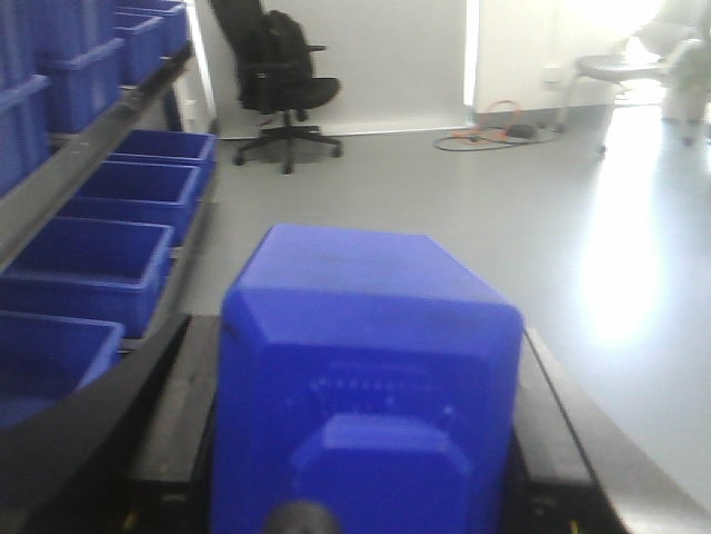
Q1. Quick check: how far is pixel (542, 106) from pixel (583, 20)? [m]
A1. Pixel (542, 106) and pixel (583, 20) sit about 0.5 meters from each other.

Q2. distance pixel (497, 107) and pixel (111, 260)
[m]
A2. Pixel (497, 107) and pixel (111, 260) sit about 2.6 meters from each other.

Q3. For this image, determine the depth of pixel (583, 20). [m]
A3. The z-distance from the camera to pixel (583, 20) is 3.2 meters.

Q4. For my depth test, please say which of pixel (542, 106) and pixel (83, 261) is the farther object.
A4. Measured from the camera, the farther of pixel (542, 106) and pixel (83, 261) is pixel (542, 106).

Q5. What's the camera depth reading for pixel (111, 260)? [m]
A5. Pixel (111, 260) has a depth from the camera of 1.6 meters.

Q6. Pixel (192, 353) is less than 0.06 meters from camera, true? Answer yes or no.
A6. no

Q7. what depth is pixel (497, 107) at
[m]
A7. From the viewpoint of this photo, pixel (497, 107) is 3.4 meters away.

